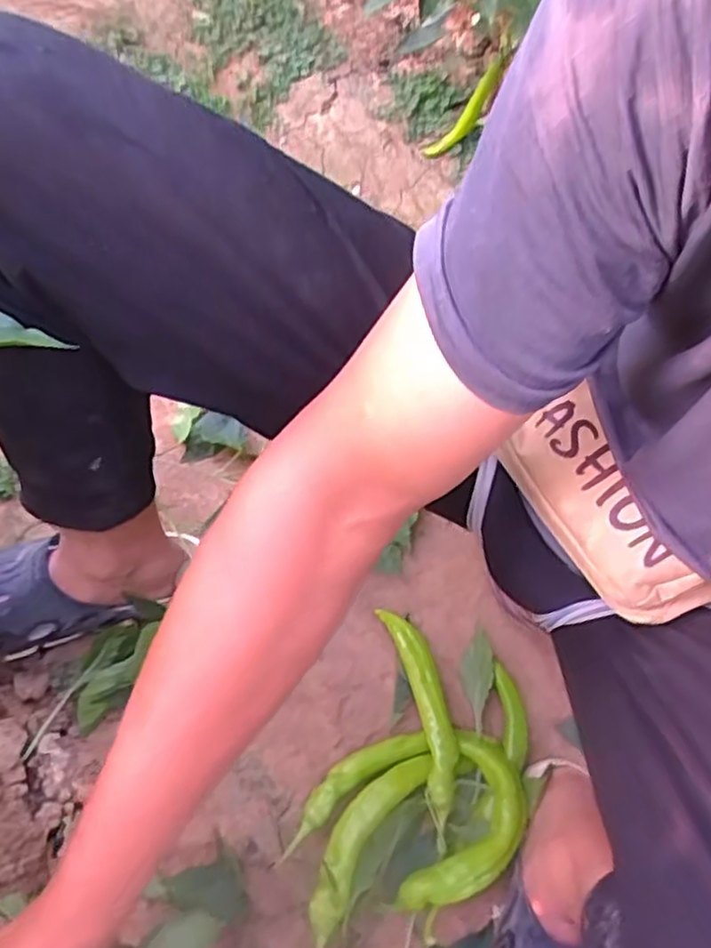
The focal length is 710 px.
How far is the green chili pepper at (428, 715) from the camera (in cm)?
70.9
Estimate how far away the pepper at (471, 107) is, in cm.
100.8
